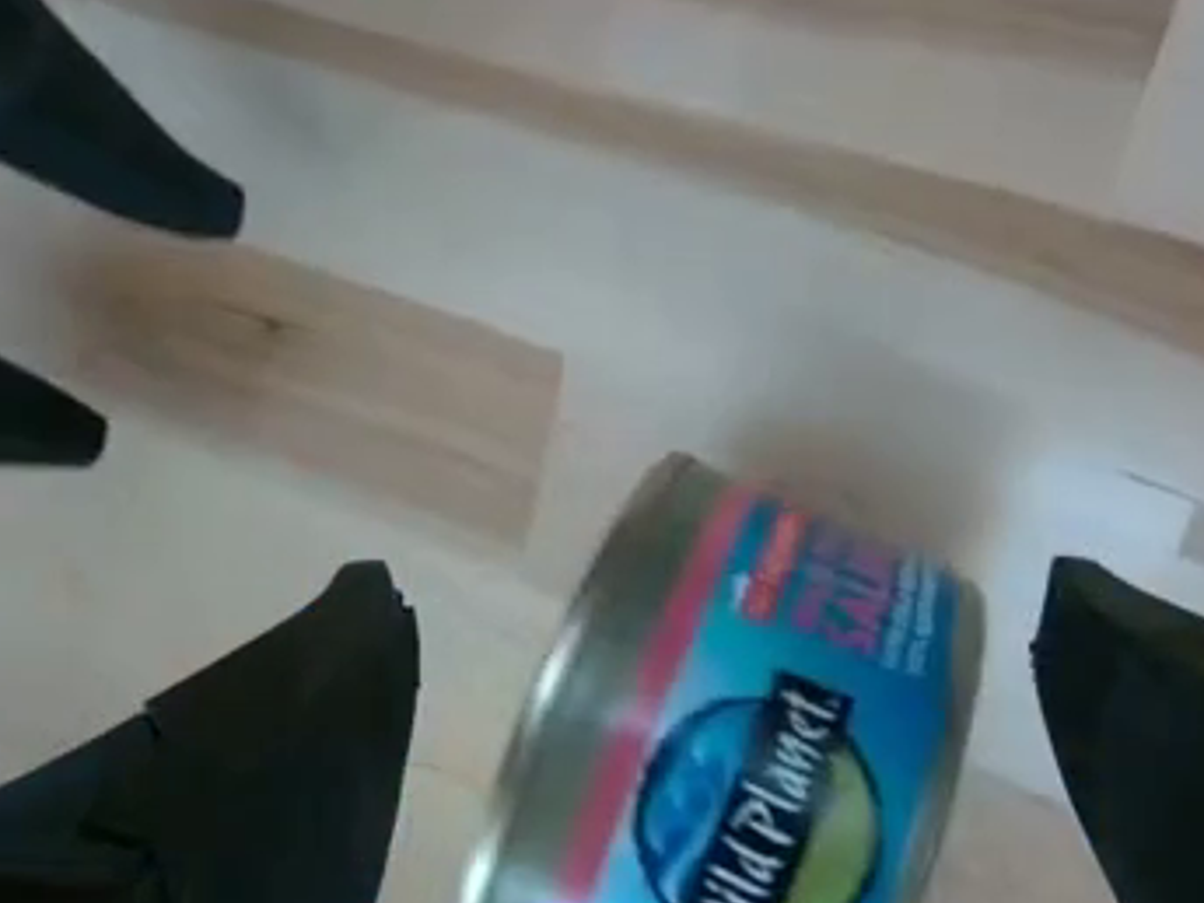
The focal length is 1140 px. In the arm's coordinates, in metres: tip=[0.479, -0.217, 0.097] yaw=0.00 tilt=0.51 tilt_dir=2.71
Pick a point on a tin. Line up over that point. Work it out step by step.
Tin: pixel (712, 785)
Where the gripper would land: (807, 562)
Offset right in the picture ≈ -0.002 m
Offset up in the picture ≈ -0.017 m
Picture right, in the arm's axes = (cos(yaw), sin(yaw)) = (cos(0.00), sin(0.00)) = (1.000, 0.000)
Picture up, in the arm's axes = (-sin(yaw), cos(yaw)) = (0.000, 1.000)
Move = offset right × picture right + offset up × picture up = -0.002 × (1.000, 0.000) + (-0.017) × (0.000, 1.000) = (-0.002, -0.017) m
Target = tip + move = (0.479, -0.217) + (-0.002, -0.017) = (0.477, -0.234) m
Distance to move = √((-0.002)² + (-0.017)²) = 0.017 m
Lined up before the move (within 0.02 m)? 0.017 < 0.02, so yes
